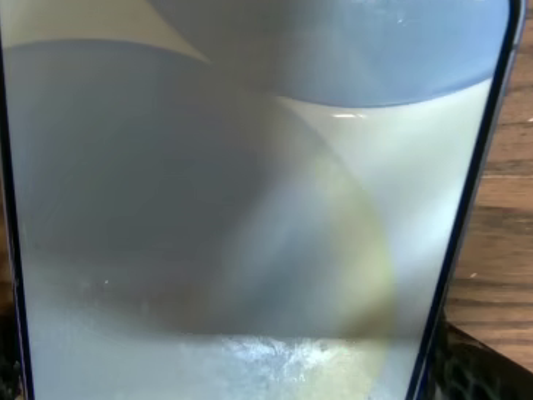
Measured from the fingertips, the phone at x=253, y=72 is 55 mm away.
